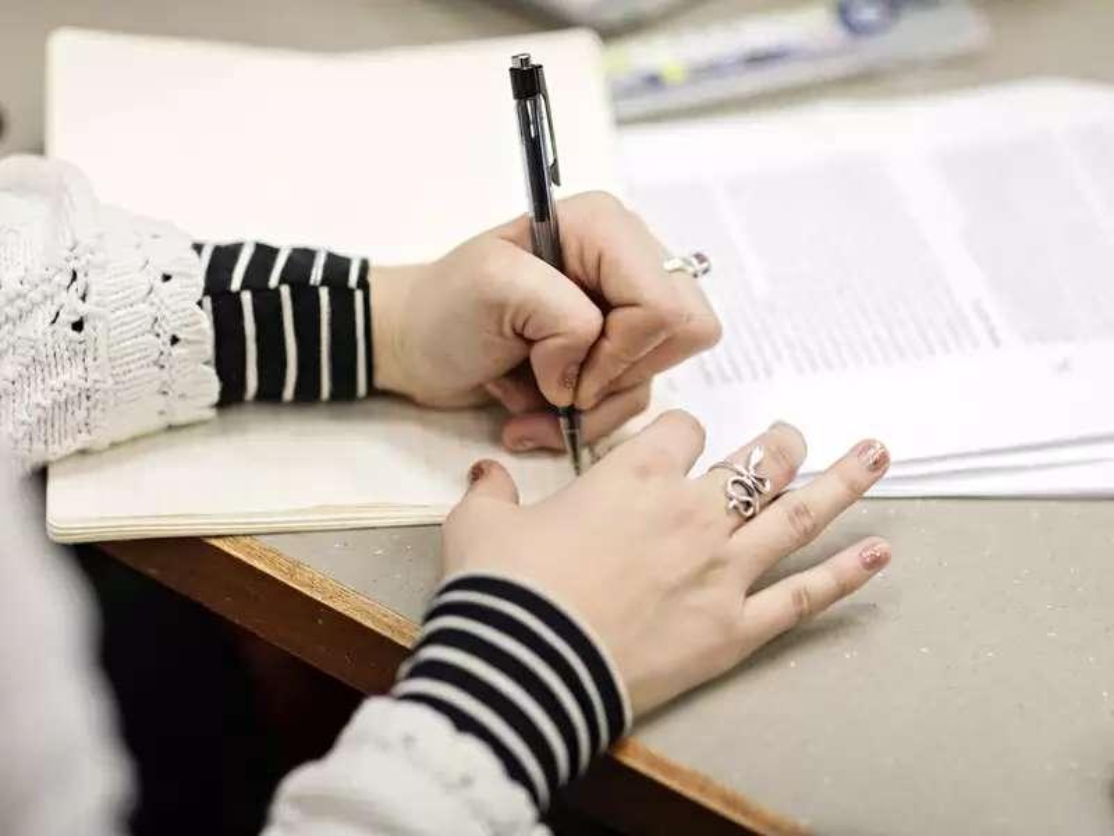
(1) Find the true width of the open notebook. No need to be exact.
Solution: I'd put it at 219 millimetres.
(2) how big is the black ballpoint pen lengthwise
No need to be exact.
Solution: I'd put the black ballpoint pen at 129 millimetres.
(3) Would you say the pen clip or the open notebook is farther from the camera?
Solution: The open notebook is deeper.
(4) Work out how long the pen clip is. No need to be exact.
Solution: Approximately 37 millimetres.
